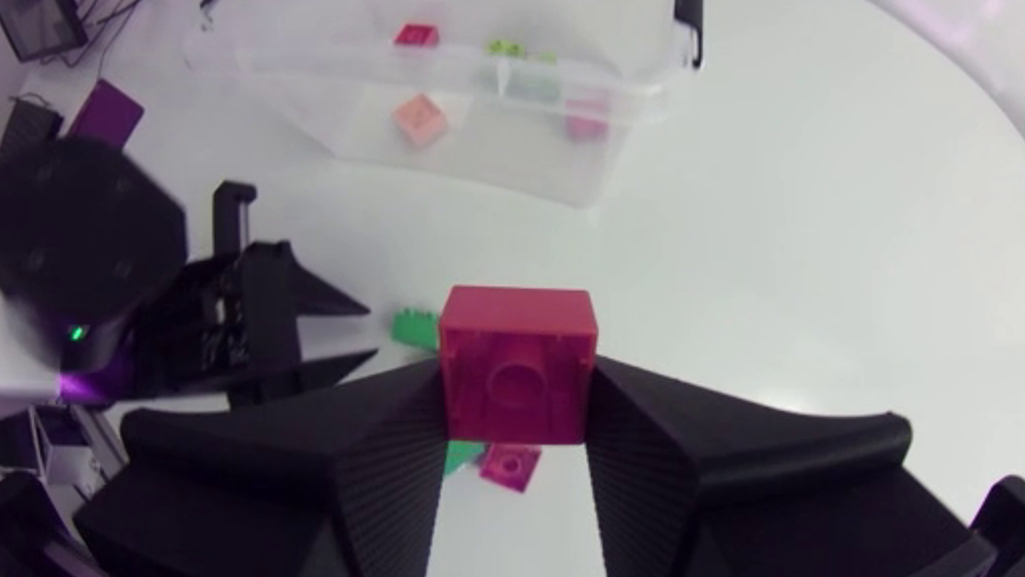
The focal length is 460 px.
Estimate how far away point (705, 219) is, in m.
0.321
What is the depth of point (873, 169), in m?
0.320
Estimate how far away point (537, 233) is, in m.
0.329
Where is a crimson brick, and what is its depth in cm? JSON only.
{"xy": [519, 359], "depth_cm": 8.8}
